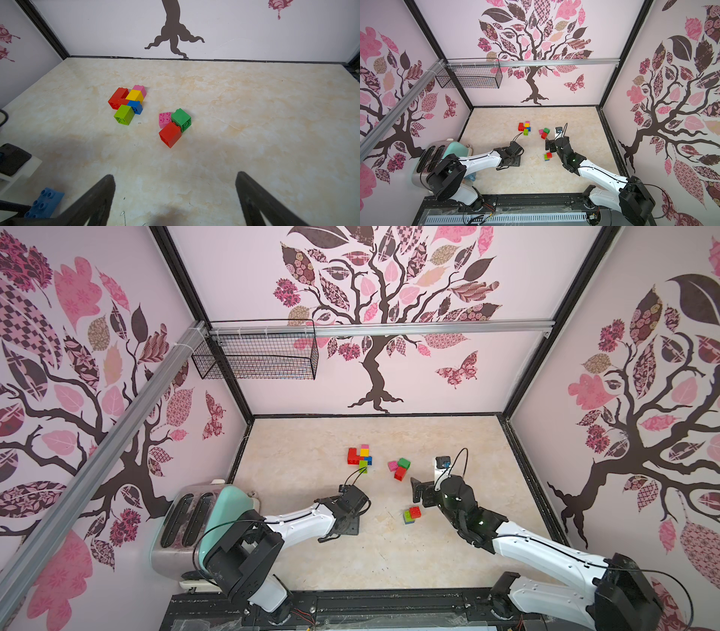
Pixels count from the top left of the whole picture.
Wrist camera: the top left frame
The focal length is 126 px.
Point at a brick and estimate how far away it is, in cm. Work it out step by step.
Location: (45, 203)
Opposite edges: (37, 199), (53, 212)
Span in pixels = √((53 - 37)² + (212 - 199)²) = 21 px
Physical span ≈ 3.7 cm
Depth = focal length · physical span / span in pixels = 126 · 3.7 / 21 = 22.2 cm
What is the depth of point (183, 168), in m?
0.262
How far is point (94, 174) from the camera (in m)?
0.276
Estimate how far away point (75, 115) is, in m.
0.388
